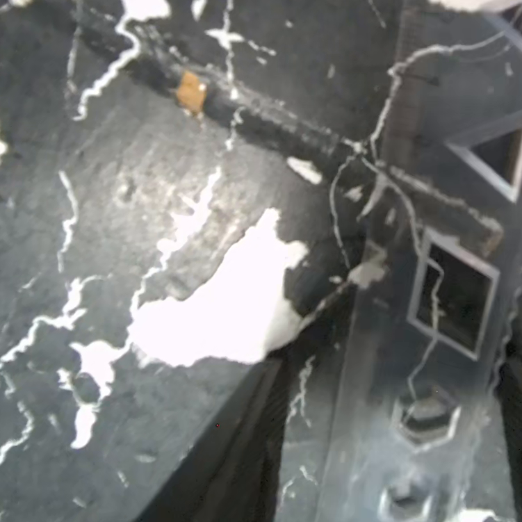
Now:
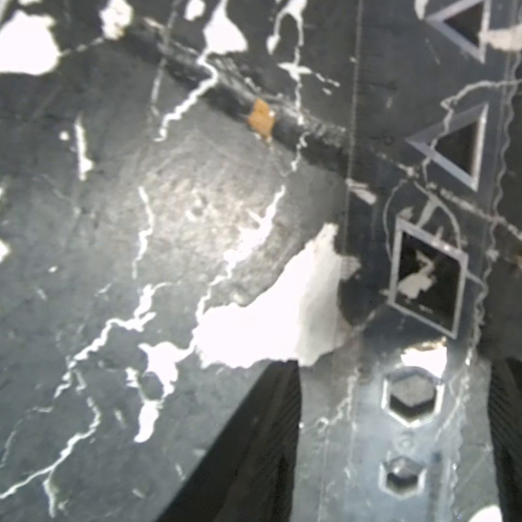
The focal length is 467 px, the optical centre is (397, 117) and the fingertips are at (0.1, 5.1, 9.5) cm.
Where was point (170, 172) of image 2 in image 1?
[93, 154]
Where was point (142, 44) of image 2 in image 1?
[53, 11]
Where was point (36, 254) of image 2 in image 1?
out of view
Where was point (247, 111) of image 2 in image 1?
[175, 85]
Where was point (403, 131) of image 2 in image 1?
[348, 102]
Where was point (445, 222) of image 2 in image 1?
[398, 203]
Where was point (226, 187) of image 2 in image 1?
[155, 169]
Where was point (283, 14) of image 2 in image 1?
out of view
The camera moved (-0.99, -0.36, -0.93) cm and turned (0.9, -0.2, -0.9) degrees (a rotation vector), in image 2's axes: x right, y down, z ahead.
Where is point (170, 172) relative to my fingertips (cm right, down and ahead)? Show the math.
In image 1: (93, 154)
Lens distortion: small
Corrected for the turn = (93, 154) rotated by (-0.9, 0.2, 0.9) degrees = (94, 157)
Parallax in x = 94 - 170 = -76 px
Pixels from centre = 94 - 397 = -303 px
Depth = (focal length * move right - pixels from centre * move ahead) / parallax = (467 * (-0.99) - (-303) * (-0.93)) / (-76) = (-462.33 - 281.79) / (-76) = -744.12 / (-76) = 9.8 cm
Right of the camera = (x - centre x) * depth / focal length = (170 - 397) * 9.8 / 467 = -4.8 cm
Down from the camera = (y - centre y) * depth / focal length = (172 - 117) * 9.8 / 467 = 1.2 cm
Offset = (right, down, depth) - fingertips = (-4.8, 1.2, 9.8) - (0.1, 5.1, 9.5) = (-4.9, -3.9, 0.3) cm
Between the fingers? no
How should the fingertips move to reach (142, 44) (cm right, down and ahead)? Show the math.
In image 1: (53, 11)
Lens distortion: small
Corrected for the turn = (53, 11) rotated by (-0.9, 0.2, 0.9) degrees = (58, 14)
Parallax in x = 58 - 142 = -84 px
Pixels from centre = 58 - 397 = -339 px
Depth = (focal length * move right - pixels from centre * move ahead) / parallax = (467 * (-0.99) - (-339) * (-0.93)) / (-84) = (-462.33 - 315.27) / (-84) = -777.6 / (-84) = 9.3 cm
Right of the camera ~ -5.0 cm
Down from the camera ~ -1.3 cm
Offset = (right, down, depth) - fingertips = (-5.0, -1.3, 9.3) - (0.1, 5.1, 9.5) = (-5.1, -6.4, -0.2) cm
Between the fingers? no
